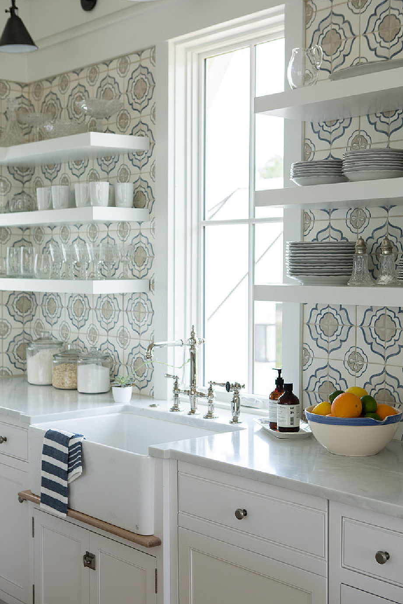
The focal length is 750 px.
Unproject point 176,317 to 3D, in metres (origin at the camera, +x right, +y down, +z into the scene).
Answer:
(-0.12, 0.07, 3.39)

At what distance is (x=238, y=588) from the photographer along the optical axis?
86.8 inches

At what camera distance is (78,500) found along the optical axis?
107 inches

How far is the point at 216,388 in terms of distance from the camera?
3.31 meters

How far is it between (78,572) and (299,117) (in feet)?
6.01

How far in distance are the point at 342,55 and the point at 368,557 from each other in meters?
1.68

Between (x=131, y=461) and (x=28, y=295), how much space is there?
1.98 meters

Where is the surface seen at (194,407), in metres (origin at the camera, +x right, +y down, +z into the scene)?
(-0.03, 0.43, 3.06)

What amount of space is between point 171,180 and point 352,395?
57.6 inches

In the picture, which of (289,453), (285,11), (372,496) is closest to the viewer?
(372,496)

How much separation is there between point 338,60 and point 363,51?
0.35 ft

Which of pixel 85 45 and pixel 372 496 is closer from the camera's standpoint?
pixel 372 496

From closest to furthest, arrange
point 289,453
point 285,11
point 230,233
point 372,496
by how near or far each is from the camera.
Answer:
point 372,496 → point 289,453 → point 285,11 → point 230,233

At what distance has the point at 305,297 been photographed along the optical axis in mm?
2440

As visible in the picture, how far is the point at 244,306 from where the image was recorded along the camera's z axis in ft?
10.7

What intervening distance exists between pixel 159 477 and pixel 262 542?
1.43 feet

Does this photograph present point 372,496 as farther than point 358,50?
No

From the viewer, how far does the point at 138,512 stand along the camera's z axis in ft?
7.99

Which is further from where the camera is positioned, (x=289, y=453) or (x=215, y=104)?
(x=215, y=104)

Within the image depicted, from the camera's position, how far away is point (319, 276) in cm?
246

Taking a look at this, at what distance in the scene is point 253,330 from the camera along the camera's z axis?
3185mm

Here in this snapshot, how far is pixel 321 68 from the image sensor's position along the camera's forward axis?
8.86 ft

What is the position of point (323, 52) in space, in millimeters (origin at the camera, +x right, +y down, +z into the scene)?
(437, -898, 2682)
